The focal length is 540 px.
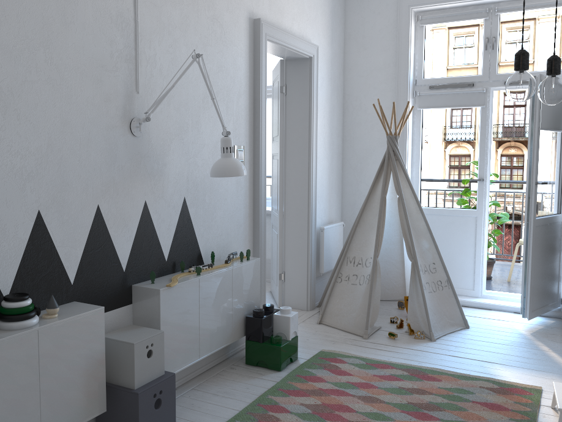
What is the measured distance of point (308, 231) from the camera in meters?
4.45

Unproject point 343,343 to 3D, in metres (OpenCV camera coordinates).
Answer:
(0.43, 0.90, 3.73)

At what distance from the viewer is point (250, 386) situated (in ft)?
9.81

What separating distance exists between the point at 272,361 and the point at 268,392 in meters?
0.33

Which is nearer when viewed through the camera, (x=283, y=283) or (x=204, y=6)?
(x=204, y=6)

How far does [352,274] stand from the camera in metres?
4.15

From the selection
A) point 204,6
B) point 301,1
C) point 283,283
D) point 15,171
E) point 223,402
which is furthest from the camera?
point 283,283

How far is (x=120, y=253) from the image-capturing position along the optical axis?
258cm

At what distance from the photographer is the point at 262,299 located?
12.3ft

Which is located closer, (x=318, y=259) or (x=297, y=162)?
(x=297, y=162)

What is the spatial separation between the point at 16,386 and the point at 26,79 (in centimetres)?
114

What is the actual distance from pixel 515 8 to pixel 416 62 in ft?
2.87

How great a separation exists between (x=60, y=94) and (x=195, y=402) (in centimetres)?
164

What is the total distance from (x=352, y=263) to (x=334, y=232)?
64 centimetres

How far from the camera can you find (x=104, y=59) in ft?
7.98

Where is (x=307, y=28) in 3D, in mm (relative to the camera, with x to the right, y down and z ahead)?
(206, -1447, 4297)

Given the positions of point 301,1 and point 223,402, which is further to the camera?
point 301,1

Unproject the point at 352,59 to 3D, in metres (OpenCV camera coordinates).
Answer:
(0.66, -1.39, 5.00)

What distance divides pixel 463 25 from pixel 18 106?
3850mm

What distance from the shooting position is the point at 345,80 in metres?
5.05

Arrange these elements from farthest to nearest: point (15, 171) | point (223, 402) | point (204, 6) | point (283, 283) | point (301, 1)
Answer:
1. point (283, 283)
2. point (301, 1)
3. point (204, 6)
4. point (223, 402)
5. point (15, 171)

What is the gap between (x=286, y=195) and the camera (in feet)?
14.8

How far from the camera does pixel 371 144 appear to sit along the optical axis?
4982 millimetres
